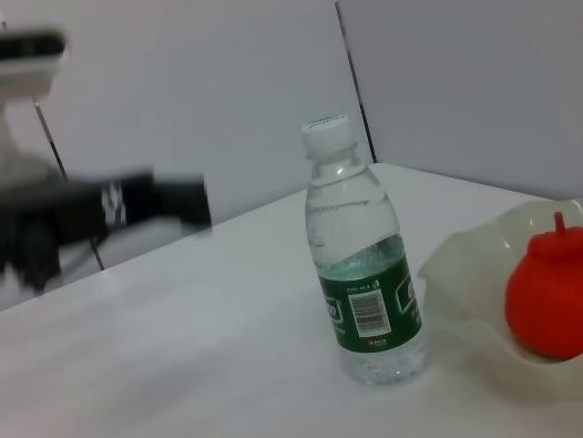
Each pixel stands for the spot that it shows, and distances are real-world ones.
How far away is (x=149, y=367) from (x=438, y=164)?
1.434 ft

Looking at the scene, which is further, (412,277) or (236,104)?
(236,104)

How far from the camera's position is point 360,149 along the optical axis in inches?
37.50

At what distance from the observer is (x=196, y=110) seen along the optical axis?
84.7cm

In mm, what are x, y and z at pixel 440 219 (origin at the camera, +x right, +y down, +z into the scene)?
(155, 0, 700)

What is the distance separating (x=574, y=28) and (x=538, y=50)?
0.05 meters

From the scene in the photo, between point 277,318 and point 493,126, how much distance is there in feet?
1.03

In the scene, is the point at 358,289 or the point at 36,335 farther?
the point at 36,335

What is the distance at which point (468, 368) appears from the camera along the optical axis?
17.49 inches

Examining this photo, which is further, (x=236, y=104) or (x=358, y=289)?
(x=236, y=104)

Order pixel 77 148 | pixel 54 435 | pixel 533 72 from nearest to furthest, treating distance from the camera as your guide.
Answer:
pixel 54 435, pixel 533 72, pixel 77 148

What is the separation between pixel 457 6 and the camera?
687mm

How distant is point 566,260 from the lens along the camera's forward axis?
0.42 metres

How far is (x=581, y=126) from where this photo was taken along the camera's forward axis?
60.6 cm

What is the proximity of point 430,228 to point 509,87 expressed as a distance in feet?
0.52

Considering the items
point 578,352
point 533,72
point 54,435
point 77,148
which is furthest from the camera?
point 77,148

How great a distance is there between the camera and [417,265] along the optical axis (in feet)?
2.00

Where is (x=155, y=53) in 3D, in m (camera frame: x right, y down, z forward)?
(-0.164, -0.200, 0.809)

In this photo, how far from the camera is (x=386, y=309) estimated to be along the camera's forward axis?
42.8 centimetres

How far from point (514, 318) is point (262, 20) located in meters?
0.55

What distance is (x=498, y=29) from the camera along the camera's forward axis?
2.129ft

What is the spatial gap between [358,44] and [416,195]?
228 millimetres

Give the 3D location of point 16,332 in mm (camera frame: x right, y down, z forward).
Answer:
(-299, 123, 733)
